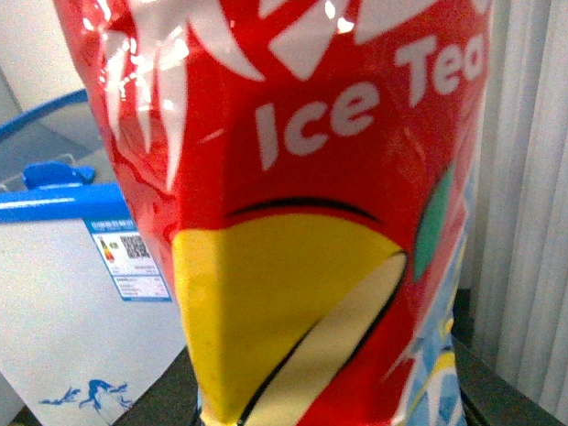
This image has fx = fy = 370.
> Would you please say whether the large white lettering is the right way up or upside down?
The large white lettering is the right way up, slightly tilted.
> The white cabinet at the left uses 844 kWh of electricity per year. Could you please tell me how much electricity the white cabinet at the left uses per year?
844 kWh
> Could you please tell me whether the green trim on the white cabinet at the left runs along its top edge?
The trim does run along the top edge, but it is blue rather than green.
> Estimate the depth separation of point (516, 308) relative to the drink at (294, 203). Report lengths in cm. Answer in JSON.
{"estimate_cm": 57.5}
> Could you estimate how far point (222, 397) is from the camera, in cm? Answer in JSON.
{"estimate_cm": 6.1}
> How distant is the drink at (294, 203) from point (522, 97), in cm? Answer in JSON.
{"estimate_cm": 58.5}
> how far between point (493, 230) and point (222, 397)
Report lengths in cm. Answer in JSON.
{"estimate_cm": 70.2}
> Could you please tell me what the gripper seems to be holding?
It seems to be holding a shiny red Ice Tea package.
